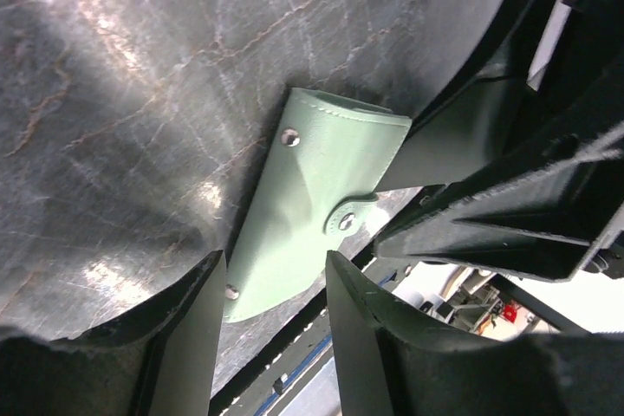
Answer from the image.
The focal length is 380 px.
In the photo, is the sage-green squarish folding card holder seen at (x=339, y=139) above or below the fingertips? above
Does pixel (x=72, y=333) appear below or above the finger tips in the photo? below
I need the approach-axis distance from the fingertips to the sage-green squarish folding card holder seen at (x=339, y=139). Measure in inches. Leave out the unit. 1.1
